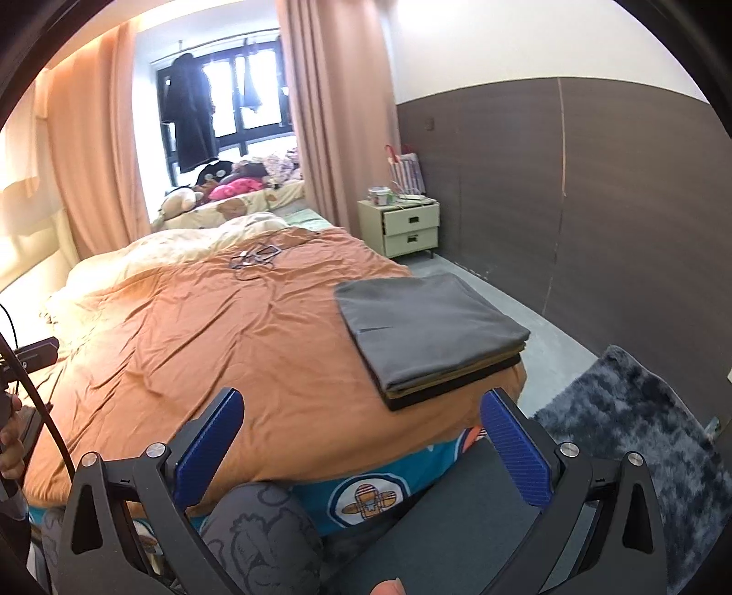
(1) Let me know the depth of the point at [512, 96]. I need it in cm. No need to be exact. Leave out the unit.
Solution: 110
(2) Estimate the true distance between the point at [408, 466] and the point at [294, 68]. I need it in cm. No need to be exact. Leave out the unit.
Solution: 216
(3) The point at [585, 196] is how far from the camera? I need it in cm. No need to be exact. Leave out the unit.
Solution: 101
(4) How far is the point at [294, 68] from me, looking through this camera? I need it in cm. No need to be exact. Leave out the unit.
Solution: 140
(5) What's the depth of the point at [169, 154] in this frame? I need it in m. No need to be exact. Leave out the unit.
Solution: 1.63
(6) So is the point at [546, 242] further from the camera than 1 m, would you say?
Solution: Yes
